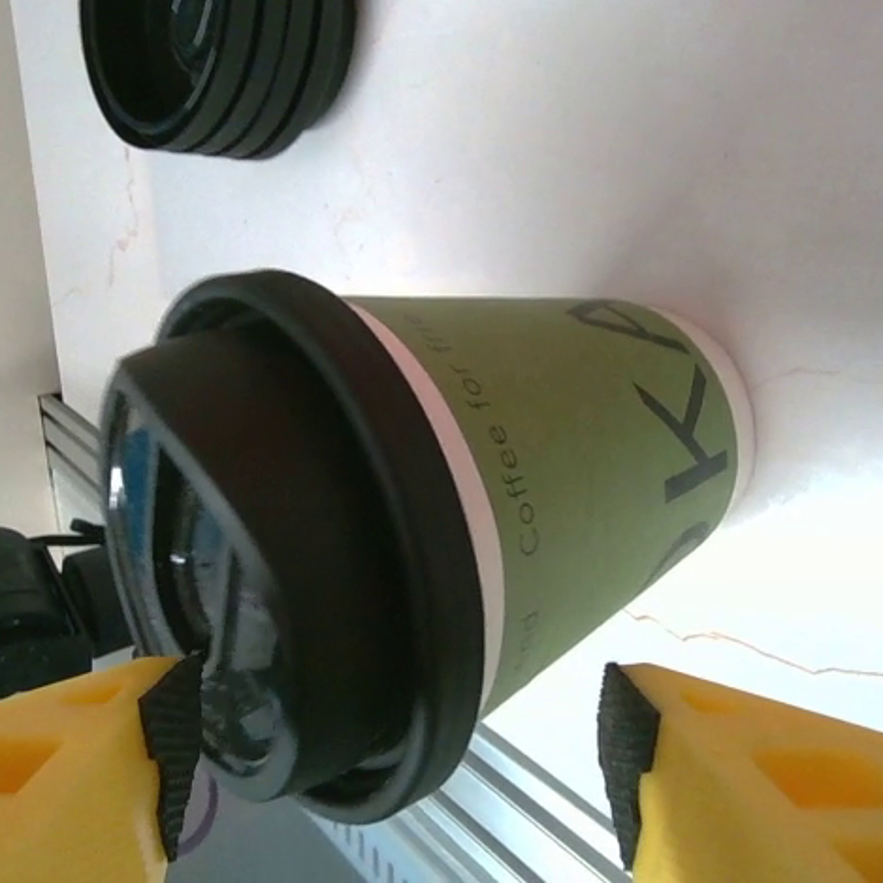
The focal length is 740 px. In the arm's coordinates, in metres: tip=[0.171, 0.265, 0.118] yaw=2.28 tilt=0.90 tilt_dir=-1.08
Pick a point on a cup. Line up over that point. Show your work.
Cup: pixel (545, 488)
Spot straight below the gripper: (400, 695)
Gap right in the image: about 0.000 m
Gap up in the image: about 0.021 m
Image right, in the arm's axes = (cos(yaw), sin(yaw)) = (cos(2.28), sin(2.28)) = (-0.651, 0.759)
Image up, in the arm's axes = (-sin(yaw), cos(yaw)) = (-0.759, -0.651)
Move = gap right * image right + gap up * image up = 0.000 * (-0.651, 0.759) + 0.021 * (-0.759, -0.651) = (-0.016, -0.014) m
Goal = tip + move = (0.171, 0.265) + (-0.016, -0.014) = (0.155, 0.251) m
Length of the move = sqrt((-0.016)^2 + (-0.014)^2) = 0.021 m
Lined up already (within 0.02 m)? 0.021 >= 0.02, so no
